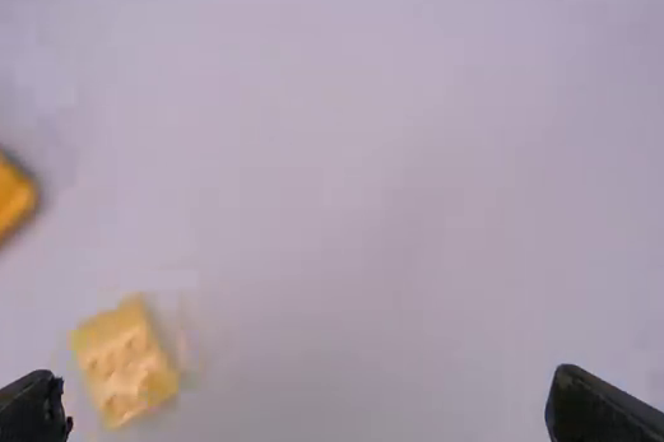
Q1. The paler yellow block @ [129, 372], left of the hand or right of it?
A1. left

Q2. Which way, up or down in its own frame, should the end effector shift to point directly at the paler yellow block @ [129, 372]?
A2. down

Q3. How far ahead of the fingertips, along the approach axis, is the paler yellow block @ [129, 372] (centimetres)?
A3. 7.9 centimetres

